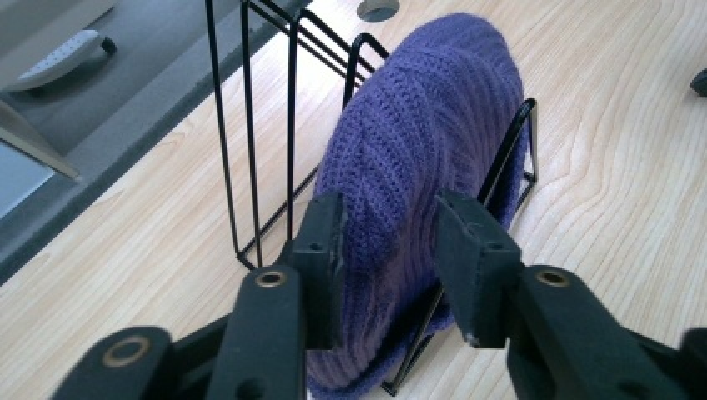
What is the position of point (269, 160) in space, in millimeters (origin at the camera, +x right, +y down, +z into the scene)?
(-80, -37, 343)

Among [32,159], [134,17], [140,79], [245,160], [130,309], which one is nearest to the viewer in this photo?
[130,309]

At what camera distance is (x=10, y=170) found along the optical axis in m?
1.05

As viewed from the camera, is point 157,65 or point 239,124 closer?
point 239,124

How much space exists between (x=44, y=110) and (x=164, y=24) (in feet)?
1.94

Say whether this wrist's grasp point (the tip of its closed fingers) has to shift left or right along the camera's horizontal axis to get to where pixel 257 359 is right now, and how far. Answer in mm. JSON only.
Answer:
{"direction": "left", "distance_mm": 23}

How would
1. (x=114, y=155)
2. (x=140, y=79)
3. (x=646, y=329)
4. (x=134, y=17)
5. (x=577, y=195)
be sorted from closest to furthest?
(x=646, y=329) < (x=577, y=195) < (x=114, y=155) < (x=140, y=79) < (x=134, y=17)

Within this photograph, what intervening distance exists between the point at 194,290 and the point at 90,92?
153.7 cm

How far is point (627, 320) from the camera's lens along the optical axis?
0.750 ft

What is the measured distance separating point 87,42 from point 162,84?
0.37 metres

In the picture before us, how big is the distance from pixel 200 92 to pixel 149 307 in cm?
117.9

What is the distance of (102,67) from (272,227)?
1.63 meters

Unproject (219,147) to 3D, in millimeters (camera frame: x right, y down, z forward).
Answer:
(-134, -53, 360)

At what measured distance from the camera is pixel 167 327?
11.28 inches

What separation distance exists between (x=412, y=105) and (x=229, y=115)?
0.32 meters

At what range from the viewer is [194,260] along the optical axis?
309mm

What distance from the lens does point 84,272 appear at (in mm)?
324

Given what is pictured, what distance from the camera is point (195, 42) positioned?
4.773 feet

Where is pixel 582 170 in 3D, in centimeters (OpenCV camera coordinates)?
(17.7, -2.3, 27.9)

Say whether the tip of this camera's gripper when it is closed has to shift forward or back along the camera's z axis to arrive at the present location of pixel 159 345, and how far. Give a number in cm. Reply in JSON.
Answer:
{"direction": "back", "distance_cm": 5.7}

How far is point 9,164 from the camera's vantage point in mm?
1044

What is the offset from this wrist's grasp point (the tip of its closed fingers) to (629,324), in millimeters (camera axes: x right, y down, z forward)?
(165, 71, 114)

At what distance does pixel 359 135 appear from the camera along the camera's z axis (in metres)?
0.10

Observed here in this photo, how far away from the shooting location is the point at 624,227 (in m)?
0.25

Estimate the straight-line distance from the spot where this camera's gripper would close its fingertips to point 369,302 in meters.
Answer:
0.03

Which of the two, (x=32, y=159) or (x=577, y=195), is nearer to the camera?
(x=577, y=195)

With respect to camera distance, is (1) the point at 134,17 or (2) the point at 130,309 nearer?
(2) the point at 130,309
